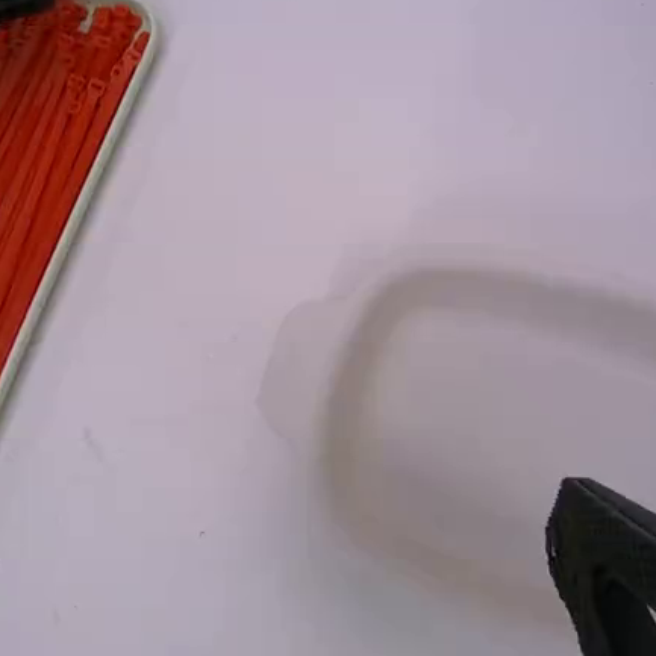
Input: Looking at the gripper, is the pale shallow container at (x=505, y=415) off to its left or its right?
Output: Right
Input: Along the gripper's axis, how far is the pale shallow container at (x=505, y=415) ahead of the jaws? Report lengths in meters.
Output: 0.155 meters
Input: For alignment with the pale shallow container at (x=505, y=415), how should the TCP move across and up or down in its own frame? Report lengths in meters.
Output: 0.111 meters to the right and 0.097 meters down
